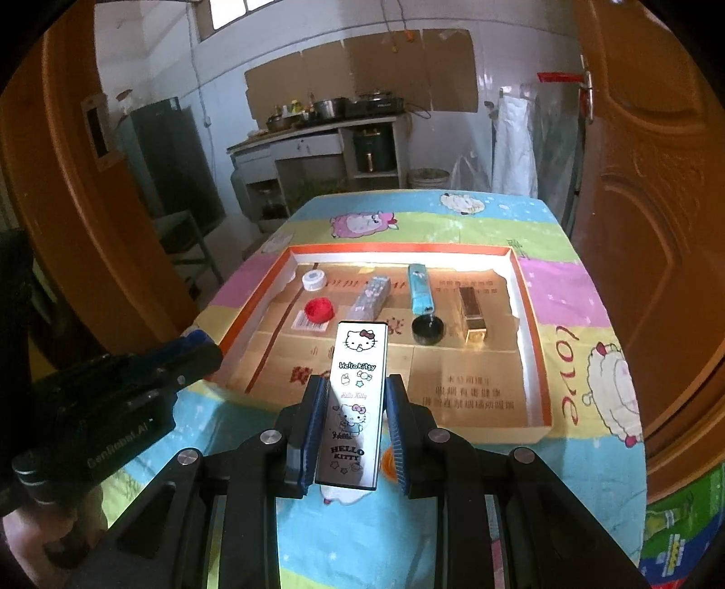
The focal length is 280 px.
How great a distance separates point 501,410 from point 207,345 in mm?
220

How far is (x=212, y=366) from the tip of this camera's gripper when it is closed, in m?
0.094

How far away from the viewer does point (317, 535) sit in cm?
14.8

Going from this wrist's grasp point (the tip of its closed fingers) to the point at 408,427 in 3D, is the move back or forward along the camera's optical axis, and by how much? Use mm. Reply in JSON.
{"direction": "back", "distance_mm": 45}

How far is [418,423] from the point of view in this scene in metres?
0.088

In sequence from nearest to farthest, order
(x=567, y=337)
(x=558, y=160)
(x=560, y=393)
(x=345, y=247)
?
(x=560, y=393) → (x=567, y=337) → (x=345, y=247) → (x=558, y=160)

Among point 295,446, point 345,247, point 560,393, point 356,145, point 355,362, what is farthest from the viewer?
point 356,145

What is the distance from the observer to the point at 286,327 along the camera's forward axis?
0.991 ft

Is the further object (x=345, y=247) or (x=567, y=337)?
(x=345, y=247)

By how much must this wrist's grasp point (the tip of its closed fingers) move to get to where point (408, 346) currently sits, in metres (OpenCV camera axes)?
(0.047, -0.003, 0.127)

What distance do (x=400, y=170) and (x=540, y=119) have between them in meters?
1.061

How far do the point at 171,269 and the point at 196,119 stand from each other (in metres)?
2.757

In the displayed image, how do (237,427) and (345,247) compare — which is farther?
(345,247)

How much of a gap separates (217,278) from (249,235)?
66.3 centimetres

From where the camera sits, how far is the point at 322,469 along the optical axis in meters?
0.100

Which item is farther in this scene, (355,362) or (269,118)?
(269,118)

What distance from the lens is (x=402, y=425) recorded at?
0.085m

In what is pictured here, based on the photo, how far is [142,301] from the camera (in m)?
0.270

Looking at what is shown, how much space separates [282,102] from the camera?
172.4cm

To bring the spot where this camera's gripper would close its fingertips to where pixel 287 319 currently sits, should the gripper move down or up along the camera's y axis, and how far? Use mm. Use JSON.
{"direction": "up", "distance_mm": 26}

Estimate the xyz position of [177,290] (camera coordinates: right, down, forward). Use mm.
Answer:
(-246, -28, 327)

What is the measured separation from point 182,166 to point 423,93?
2.196 m

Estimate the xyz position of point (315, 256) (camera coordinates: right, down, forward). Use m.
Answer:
(-0.058, -0.075, 0.379)

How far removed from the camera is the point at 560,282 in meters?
0.287

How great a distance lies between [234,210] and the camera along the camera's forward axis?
8.516 ft

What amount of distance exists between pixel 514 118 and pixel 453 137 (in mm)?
771

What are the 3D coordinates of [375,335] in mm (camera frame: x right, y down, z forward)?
(8, 12, 131)
